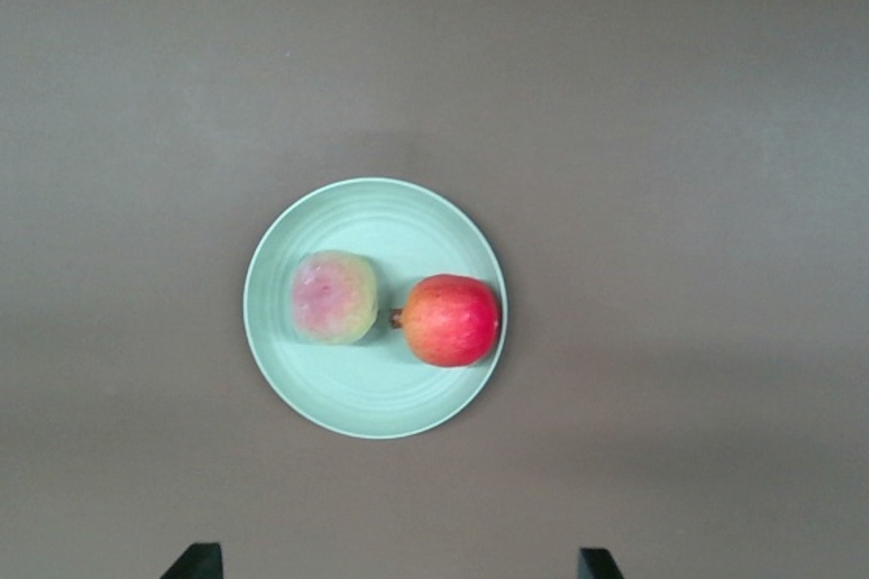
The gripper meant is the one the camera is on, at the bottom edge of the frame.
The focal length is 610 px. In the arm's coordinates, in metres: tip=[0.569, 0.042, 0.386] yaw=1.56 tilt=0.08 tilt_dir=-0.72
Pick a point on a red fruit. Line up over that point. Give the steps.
Red fruit: pixel (450, 316)
Spot straight below the gripper: (448, 346)
Offset right in the picture ≈ 0.002 m
Offset up in the picture ≈ 0.024 m
Picture right, in the arm's axes = (cos(yaw), sin(yaw)) = (cos(1.56), sin(1.56)) = (0.011, 1.000)
Picture up, in the arm's axes = (-sin(yaw), cos(yaw)) = (-1.000, 0.011)
Move = offset right × picture right + offset up × picture up = 0.002 × (0.011, 1.000) + 0.024 × (-1.000, 0.011) = (-0.024, 0.002) m
Target = tip + move = (0.569, 0.042) + (-0.024, 0.002) = (0.545, 0.044) m
Distance to move = √((-0.024)² + 0.002²) = 0.024 m
Already lined up (within 0.02 m)? 0.024 ≥ 0.02, so no
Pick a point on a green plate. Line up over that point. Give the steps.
Green plate: pixel (367, 389)
Spot straight below the gripper: (448, 346)
Offset right in the picture ≈ -0.077 m
Offset up in the picture ≈ -0.052 m
Picture right, in the arm's axes = (cos(yaw), sin(yaw)) = (cos(1.56), sin(1.56)) = (0.011, 1.000)
Picture up, in the arm's axes = (-sin(yaw), cos(yaw)) = (-1.000, 0.011)
Move = offset right × picture right + offset up × picture up = -0.077 × (0.011, 1.000) + (-0.052) × (-1.000, 0.011) = (0.051, -0.078) m
Target = tip + move = (0.569, 0.042) + (0.051, -0.078) = (0.620, -0.036) m
Distance to move = √(0.051² + (-0.078)²) = 0.093 m
Already lined up (within 0.02 m)? 0.093 ≥ 0.02, so no
